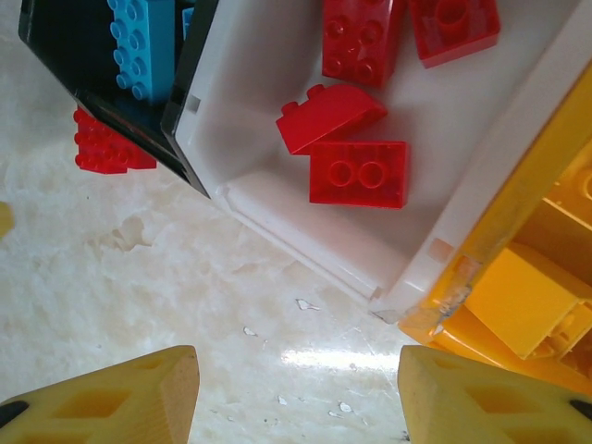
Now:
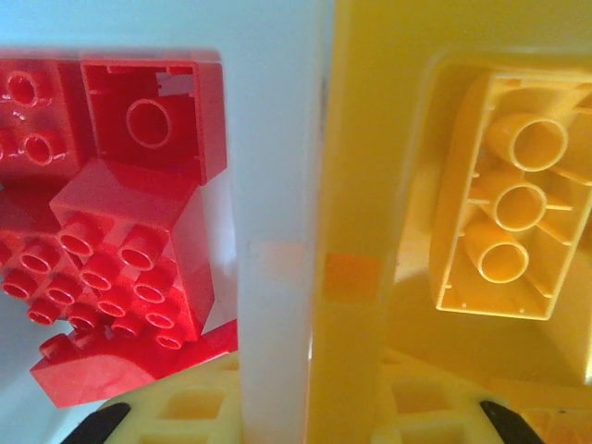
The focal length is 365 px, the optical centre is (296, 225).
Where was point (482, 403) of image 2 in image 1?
on the gripper
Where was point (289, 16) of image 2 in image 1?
out of view
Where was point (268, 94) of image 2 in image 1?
out of view
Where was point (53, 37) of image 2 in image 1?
out of view
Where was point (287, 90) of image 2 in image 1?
out of view
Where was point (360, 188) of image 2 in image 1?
out of view
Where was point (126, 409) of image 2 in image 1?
on the gripper
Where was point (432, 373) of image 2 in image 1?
moved
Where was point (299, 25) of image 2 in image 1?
out of view
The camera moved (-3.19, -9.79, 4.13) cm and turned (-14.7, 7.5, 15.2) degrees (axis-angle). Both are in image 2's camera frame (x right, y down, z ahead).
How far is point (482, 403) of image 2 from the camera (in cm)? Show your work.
Same point in image 1: it moves with the camera, so can't triangulate
Depth by eye ≈ 6.2 cm
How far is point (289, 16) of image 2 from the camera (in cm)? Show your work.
Same point in image 1: out of view, so can't triangulate
Depth by eye ≈ 4.2 cm
